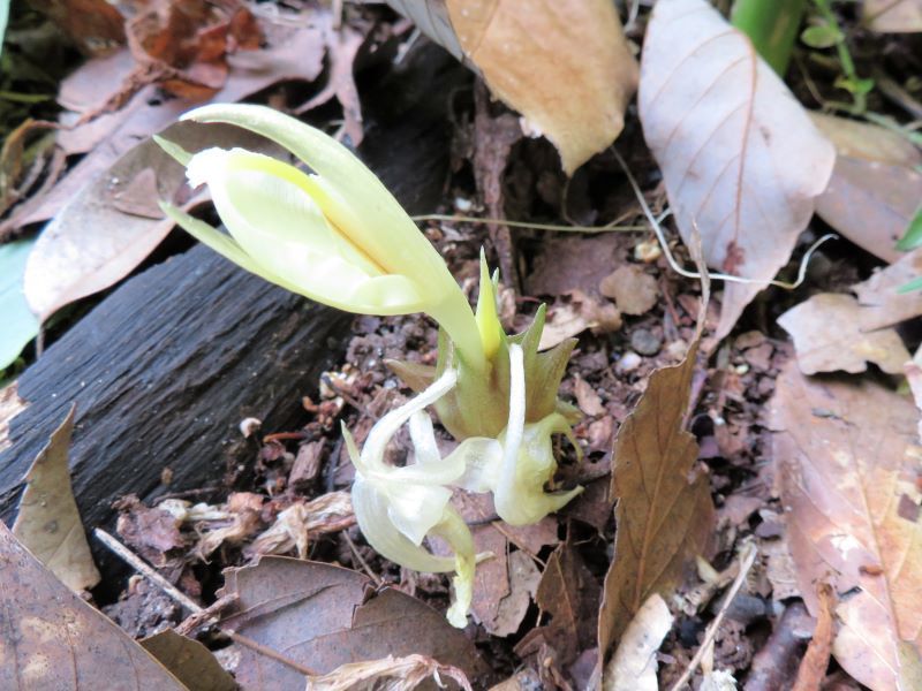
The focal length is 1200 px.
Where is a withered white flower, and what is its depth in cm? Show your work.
Position in the image: (414, 496)
Edge pixels: (391, 411), (455, 625)
Span in the image = √((455 - 391)² + (625 - 411)²) = 223 px
Real span ≈ 3.3 cm
Distance from the camera = focal length × real span / span in the image = 1200 × 3.3 / 223 = 17.8 cm
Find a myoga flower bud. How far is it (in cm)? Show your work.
Position in the image: (322, 226)
Edge pixels: (158, 138), (483, 348)
Span in the image = √((483 - 158)² + (348 - 138)²) = 387 px
Real span ≈ 5.2 cm
Distance from the camera = focal length × real span / span in the image = 1200 × 5.2 / 387 = 16.1 cm
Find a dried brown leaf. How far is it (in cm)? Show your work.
Position in the image: (654, 501)
Edge pixels: (603, 658), (693, 344)
Span in the image = √((693 - 603)² + (658 - 344)²) = 327 px
Real span ≈ 5.1 cm
Distance from the camera = focal length × real span / span in the image = 1200 × 5.1 / 327 = 18.7 cm
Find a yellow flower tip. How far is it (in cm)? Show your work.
Position in the image: (488, 311)
Edge pixels: (482, 248), (490, 358)
Span in the image = √((490 - 482)² + (358 - 248)²) = 110 px
Real span ≈ 1.6 cm
Distance from the camera = focal length × real span / span in the image = 1200 × 1.6 / 110 = 17.5 cm
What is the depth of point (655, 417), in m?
0.184
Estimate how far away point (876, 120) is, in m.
0.250
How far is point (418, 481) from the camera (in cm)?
17.2
